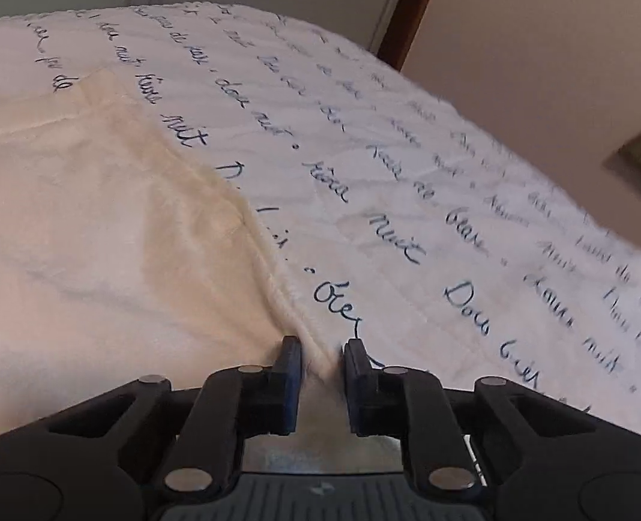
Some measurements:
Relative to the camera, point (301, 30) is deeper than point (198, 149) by 23.2cm.
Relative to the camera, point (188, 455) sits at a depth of 6.4cm.
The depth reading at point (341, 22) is 113.6cm.
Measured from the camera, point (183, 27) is 39.8cm away.
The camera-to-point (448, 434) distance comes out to 6.8cm.
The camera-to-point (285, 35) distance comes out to 46.9cm.
